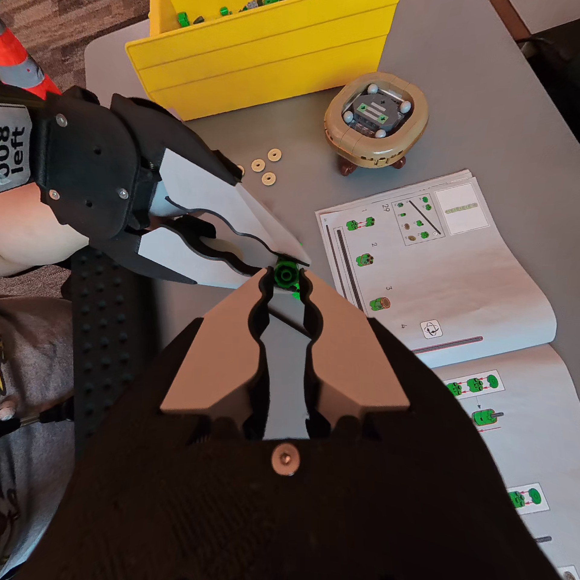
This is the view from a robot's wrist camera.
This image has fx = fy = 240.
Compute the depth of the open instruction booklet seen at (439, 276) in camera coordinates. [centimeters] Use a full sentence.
Relative to the camera, the open instruction booklet seen at (439, 276) sits at a depth of 25.0cm.
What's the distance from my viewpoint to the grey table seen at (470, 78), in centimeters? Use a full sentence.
The grey table seen at (470, 78) lies at roughly 29.7cm from the camera.
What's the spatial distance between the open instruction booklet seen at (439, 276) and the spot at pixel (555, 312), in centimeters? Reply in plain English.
Straight-line distance, the open instruction booklet seen at (439, 276) to the spot at pixel (555, 312): 10.8cm.
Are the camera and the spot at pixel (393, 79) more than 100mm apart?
Yes
